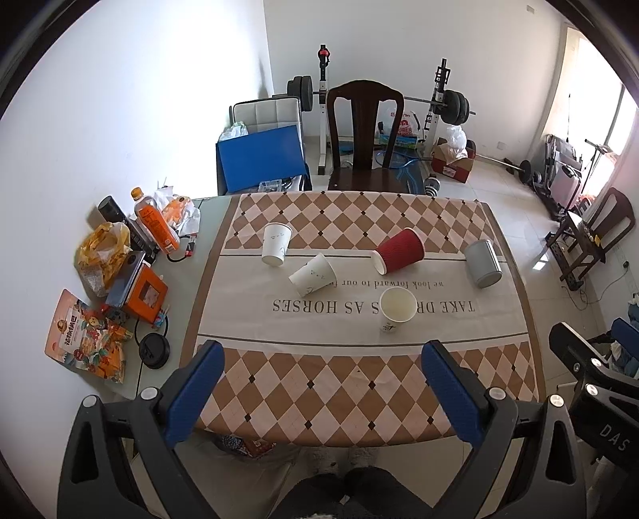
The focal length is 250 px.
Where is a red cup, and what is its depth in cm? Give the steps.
Position in the image: (402, 251)
Opposite edges: (390, 238), (404, 266)
Size in pixels = sqrt((404 - 390)^2 + (266 - 238)^2) = 31 px
True size ≈ 7.3 cm
Distance from the camera = focal length * true size / size in pixels = 250 * 7.3 / 31 = 58.9 cm
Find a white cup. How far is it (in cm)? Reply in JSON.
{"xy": [398, 303], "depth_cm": 45.3}
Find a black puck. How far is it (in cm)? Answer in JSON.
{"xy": [154, 346], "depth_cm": 46.7}
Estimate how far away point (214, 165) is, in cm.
111.0
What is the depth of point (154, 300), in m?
0.53
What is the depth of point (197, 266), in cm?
62.0
